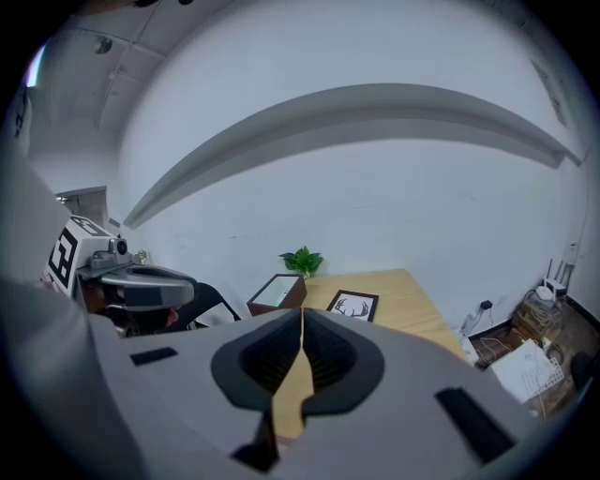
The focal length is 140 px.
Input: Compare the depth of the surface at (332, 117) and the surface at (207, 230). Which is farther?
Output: The surface at (207, 230).
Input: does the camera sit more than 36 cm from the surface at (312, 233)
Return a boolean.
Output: True
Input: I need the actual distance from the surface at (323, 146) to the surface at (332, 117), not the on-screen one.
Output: 14.7 cm.
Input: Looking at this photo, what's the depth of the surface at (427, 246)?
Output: 53.4 cm.
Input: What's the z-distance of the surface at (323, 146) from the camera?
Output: 55.8 cm.
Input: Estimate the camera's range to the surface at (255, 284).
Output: 86.5 cm.
